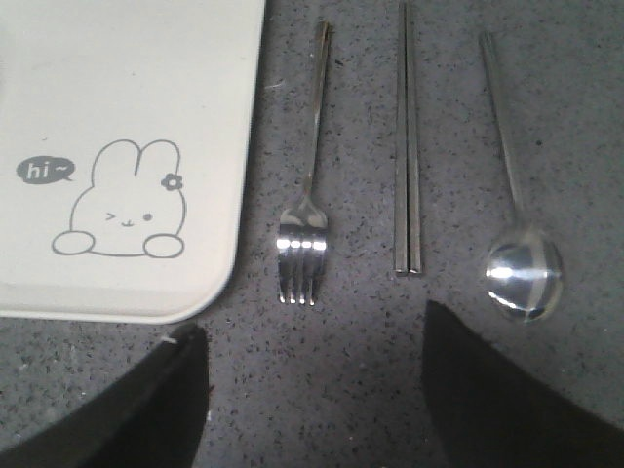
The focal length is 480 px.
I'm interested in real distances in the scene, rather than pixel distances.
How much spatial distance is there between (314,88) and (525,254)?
0.495 ft

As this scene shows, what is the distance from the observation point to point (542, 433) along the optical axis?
0.221ft

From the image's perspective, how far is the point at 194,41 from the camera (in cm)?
30.5

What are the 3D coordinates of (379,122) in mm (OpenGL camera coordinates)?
(41, 58, -279)

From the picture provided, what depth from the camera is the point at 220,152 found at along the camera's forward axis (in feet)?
0.884

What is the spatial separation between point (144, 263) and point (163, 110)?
9.5 cm

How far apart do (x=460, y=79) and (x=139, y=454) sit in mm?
275

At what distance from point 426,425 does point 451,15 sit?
249mm

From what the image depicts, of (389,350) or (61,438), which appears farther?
(389,350)

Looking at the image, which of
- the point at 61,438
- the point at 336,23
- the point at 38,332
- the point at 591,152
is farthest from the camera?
the point at 336,23

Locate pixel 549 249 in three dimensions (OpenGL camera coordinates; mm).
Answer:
(121, -13, -243)

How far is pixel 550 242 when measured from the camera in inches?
9.65

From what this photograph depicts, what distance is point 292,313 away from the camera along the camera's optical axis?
233 mm

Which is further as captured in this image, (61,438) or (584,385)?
(584,385)

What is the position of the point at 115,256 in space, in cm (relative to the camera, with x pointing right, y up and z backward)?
(-9.8, -1.7, -24.5)

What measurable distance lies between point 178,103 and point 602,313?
250 mm

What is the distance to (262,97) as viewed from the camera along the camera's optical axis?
288 mm

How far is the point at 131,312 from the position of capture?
0.232 meters

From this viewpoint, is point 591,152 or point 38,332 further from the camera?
point 591,152

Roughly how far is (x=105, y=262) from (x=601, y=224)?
253 millimetres

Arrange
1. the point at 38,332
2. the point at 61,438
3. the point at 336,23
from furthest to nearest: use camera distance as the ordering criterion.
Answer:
the point at 336,23, the point at 38,332, the point at 61,438

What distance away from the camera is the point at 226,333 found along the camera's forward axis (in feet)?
0.753

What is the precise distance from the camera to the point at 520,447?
0.070 metres
